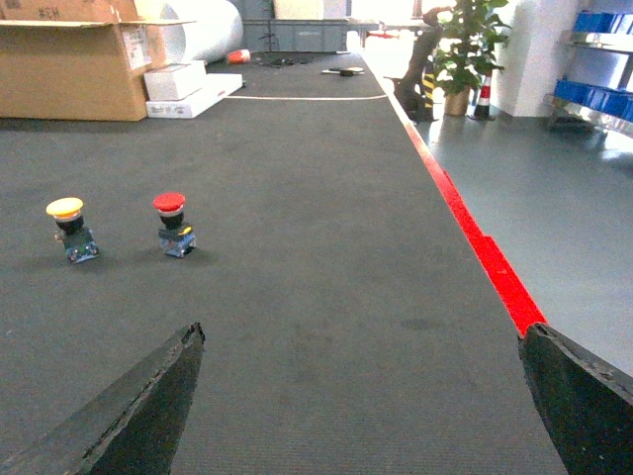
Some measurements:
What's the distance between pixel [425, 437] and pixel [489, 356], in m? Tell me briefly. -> It's about 0.115 meters.
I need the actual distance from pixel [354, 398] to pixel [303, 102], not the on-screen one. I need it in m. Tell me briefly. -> Around 1.211 meters.
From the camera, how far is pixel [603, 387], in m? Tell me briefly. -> About 0.077 meters from the camera.
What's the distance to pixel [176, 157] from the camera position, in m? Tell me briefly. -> Approximately 0.877 meters.
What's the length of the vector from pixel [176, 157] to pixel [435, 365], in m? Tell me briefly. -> Straight line: 0.732 meters.
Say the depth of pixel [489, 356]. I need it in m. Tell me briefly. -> Close to 0.380 meters.
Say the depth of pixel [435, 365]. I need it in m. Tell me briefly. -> It's about 0.370 meters away.
